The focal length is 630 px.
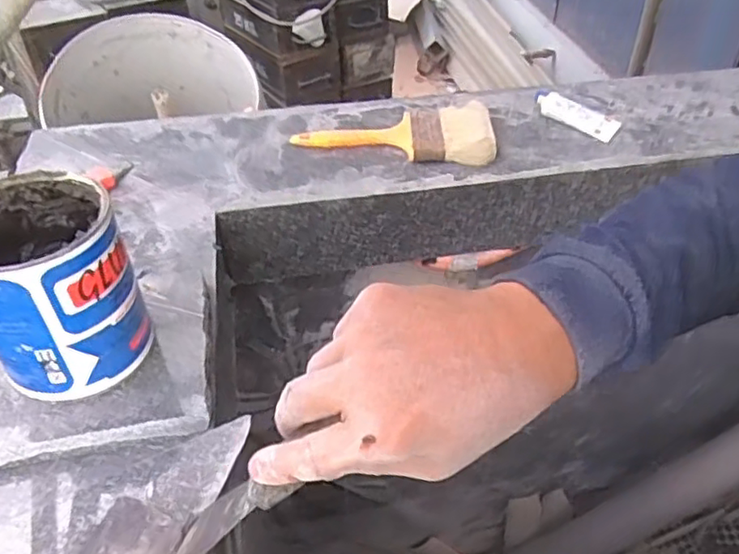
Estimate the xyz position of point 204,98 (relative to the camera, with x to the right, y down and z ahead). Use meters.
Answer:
(-0.262, -0.285, 1.015)

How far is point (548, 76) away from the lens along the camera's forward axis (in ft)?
9.037

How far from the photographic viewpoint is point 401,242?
696 millimetres

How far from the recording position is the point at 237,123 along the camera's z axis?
734mm

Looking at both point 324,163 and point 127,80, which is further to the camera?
point 127,80

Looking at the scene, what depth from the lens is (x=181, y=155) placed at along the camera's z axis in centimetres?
68.8

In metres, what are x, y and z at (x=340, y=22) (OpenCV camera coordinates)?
(-0.079, -0.720, 1.789)

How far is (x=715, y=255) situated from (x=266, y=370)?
0.644 m

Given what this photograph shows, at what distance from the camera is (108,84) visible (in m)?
0.957

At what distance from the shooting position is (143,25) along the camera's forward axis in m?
0.898

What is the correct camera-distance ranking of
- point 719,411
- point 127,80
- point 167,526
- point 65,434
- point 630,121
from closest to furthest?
point 167,526
point 65,434
point 630,121
point 127,80
point 719,411

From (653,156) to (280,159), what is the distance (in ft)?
1.376

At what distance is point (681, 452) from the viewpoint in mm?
1253

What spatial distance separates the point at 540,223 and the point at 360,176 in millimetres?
225

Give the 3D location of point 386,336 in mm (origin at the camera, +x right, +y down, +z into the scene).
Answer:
(8, 26, 274)

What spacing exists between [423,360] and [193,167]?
0.480m

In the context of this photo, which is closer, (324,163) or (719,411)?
(324,163)

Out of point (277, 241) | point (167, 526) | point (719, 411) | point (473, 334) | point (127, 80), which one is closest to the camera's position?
point (473, 334)

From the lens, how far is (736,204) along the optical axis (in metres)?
0.336

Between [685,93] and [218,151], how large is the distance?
60.7 cm

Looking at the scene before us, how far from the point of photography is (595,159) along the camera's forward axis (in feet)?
2.297

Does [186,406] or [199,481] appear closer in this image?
[199,481]

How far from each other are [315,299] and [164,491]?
42.8 centimetres
